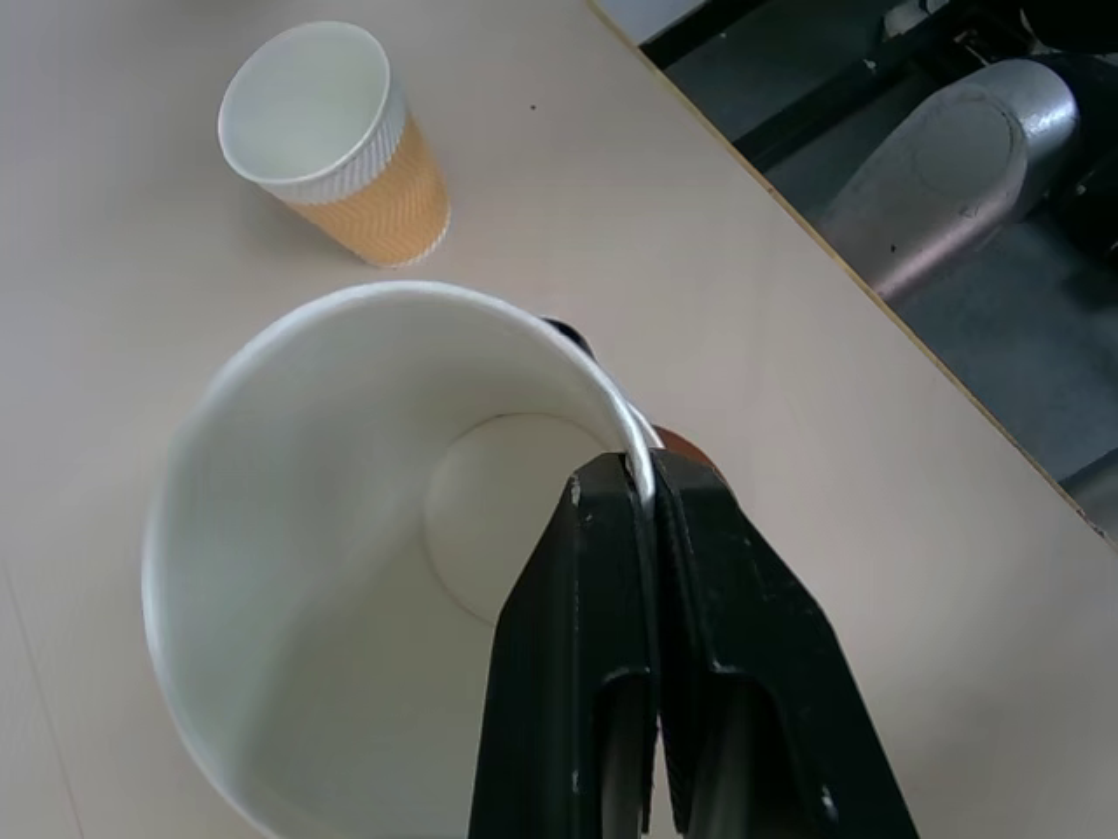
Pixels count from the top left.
<question>Am I right that the cup seen at (343, 179) is wider than 15 cm?</question>
<answer>no</answer>
